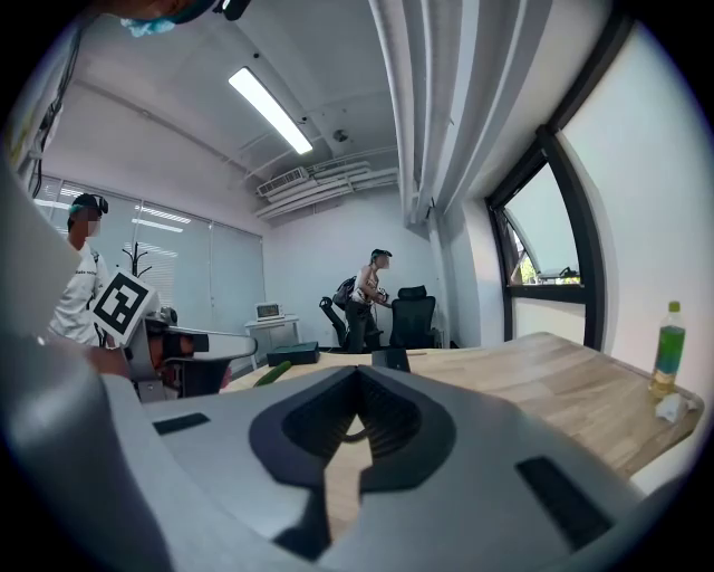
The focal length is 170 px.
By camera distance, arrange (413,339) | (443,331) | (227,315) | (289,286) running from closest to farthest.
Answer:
1. (413,339)
2. (443,331)
3. (227,315)
4. (289,286)

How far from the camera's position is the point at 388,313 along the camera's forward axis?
2475mm

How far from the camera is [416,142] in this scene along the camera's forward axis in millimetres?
1594

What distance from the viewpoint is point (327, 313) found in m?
2.109

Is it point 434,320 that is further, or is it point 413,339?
point 434,320

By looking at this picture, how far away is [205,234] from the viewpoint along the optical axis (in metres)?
1.867

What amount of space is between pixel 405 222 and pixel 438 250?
2.246 ft

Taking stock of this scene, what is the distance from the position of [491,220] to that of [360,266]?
5.955ft

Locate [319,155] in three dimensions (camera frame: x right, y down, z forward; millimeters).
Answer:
(-598, -2057, 2303)

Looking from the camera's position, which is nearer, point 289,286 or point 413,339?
point 413,339

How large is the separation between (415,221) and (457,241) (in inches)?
33.87

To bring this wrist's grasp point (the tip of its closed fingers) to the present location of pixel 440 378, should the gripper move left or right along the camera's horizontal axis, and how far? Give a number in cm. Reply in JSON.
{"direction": "right", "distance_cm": 26.8}

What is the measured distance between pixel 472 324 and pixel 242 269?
10.666 ft

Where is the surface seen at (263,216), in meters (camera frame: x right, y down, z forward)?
(-1.706, -1.236, 2.747)

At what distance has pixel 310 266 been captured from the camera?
2817 mm

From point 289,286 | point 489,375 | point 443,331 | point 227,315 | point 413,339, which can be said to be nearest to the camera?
point 489,375

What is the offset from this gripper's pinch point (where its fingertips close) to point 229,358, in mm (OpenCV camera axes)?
(-125, 24, 35)

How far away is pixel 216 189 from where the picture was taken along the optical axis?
198.1 cm

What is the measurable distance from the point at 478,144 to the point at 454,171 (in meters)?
0.427

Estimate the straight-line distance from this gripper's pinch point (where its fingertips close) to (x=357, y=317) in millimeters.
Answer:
1670

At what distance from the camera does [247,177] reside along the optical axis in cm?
202.8

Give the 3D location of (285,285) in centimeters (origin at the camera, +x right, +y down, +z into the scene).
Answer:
(-130.8, 3.6, 293.3)

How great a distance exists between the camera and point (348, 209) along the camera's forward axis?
2.682 m

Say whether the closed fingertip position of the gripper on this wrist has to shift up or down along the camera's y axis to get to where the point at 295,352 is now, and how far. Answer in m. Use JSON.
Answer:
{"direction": "down", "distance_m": 0.257}

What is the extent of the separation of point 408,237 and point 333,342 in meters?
2.064

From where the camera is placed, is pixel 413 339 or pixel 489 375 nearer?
pixel 489 375

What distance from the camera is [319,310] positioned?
275.8 cm
